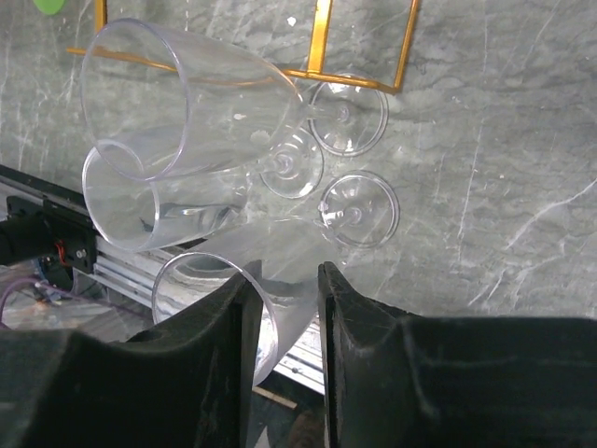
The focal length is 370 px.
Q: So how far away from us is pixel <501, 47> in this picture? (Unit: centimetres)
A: 24.6
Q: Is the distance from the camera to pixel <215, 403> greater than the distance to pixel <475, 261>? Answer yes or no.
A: No
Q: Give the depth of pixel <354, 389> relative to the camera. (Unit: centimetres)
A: 5.7
